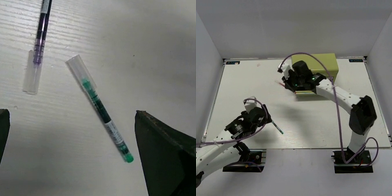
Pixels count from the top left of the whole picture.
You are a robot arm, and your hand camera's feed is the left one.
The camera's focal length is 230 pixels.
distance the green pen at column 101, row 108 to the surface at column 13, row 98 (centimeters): 10
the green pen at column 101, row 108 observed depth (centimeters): 26
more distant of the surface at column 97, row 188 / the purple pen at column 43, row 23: surface at column 97, row 188
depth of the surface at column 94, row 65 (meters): 0.26
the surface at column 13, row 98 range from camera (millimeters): 232
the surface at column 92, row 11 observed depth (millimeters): 251
